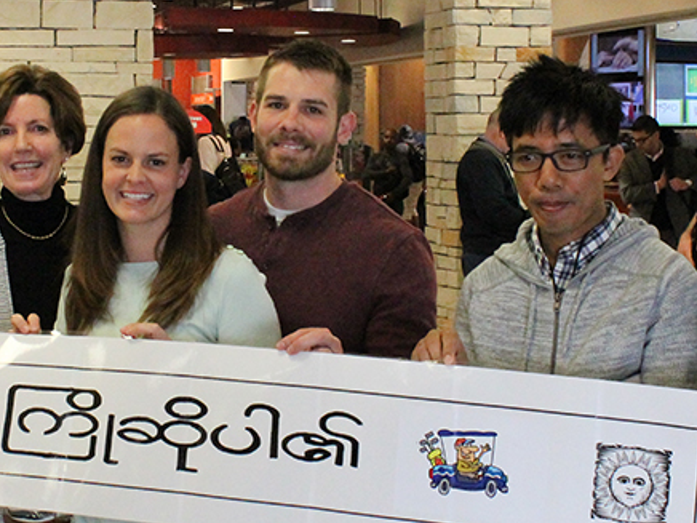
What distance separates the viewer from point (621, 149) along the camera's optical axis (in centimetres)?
192

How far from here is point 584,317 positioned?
189cm

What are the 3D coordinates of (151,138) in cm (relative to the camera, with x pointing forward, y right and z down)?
(203, -40, -25)

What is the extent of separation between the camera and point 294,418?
198 centimetres

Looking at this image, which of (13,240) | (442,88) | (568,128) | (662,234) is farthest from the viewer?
(662,234)

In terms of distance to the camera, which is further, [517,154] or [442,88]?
[442,88]

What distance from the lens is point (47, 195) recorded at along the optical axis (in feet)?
7.76

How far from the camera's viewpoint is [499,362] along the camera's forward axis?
1998mm

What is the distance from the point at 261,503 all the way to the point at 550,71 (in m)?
0.99

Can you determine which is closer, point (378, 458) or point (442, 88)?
point (378, 458)

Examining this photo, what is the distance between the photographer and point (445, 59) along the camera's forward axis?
648cm

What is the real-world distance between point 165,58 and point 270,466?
14.4m

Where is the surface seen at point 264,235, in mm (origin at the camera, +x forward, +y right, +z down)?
(2312, -192, -59)

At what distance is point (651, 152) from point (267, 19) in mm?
5142

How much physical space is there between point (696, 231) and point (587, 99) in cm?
302

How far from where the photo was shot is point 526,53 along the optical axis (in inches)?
255

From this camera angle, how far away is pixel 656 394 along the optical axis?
71.2 inches

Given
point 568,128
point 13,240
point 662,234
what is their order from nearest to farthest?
point 568,128
point 13,240
point 662,234

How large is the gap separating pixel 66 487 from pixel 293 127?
2.96 ft

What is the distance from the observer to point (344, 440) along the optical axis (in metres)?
1.96

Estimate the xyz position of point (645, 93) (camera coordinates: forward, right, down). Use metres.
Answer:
(11.82, 3.43, -1.95)

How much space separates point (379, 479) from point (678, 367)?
58 centimetres

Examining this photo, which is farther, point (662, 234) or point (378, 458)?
point (662, 234)
